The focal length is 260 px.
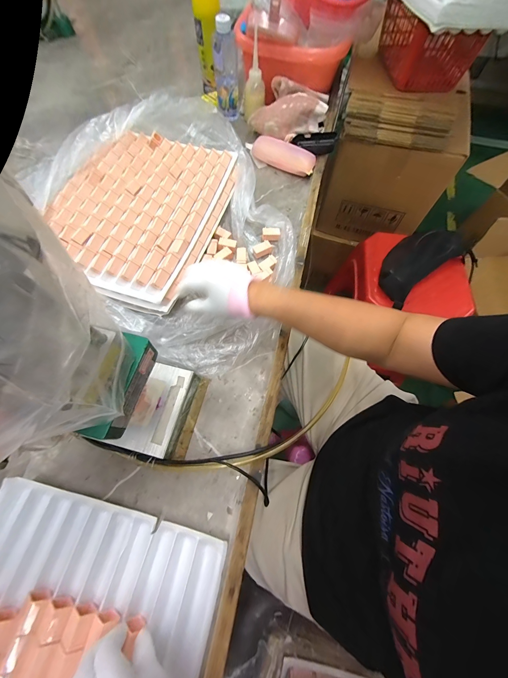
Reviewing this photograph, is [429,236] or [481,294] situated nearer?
[429,236]

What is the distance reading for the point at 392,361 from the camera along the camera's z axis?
352 millimetres

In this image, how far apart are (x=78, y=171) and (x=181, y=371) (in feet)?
1.592

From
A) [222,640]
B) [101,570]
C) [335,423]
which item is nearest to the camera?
[222,640]

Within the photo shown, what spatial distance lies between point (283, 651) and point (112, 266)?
725 mm

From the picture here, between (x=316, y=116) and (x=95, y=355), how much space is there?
0.725 m

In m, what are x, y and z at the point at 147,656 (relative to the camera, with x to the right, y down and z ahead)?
(-0.108, 0.322, 0.260)

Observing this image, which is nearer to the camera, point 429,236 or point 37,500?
point 37,500

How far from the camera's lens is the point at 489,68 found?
142.6 centimetres

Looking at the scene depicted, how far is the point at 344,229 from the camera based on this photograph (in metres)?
0.911

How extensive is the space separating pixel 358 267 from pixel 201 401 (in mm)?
623

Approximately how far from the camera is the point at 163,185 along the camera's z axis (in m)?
0.508

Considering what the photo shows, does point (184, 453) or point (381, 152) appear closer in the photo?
point (184, 453)

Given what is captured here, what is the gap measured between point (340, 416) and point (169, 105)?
737 millimetres

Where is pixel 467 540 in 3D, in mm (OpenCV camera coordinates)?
(162, 152, 194)

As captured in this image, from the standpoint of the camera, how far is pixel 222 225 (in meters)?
0.549

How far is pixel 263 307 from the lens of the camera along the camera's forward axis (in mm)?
346

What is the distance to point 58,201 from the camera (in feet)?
1.638

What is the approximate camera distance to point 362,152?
0.762m

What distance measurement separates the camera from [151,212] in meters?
0.486

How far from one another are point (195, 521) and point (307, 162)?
2.362ft

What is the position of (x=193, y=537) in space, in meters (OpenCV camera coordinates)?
(-0.080, 0.260, 0.335)

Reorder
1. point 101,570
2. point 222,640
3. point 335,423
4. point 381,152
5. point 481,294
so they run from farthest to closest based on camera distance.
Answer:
point 481,294 > point 381,152 > point 335,423 > point 101,570 > point 222,640
